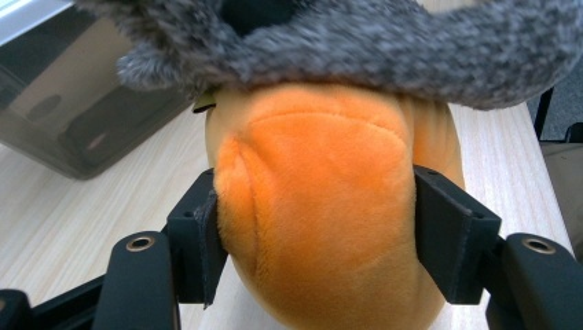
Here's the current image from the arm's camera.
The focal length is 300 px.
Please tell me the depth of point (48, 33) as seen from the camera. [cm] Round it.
19

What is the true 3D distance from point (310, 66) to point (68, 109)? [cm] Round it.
23

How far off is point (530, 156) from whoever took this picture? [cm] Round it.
18

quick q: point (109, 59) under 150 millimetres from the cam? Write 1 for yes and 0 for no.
0

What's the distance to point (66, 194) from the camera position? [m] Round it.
0.27

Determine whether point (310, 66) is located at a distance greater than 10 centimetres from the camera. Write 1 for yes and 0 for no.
0

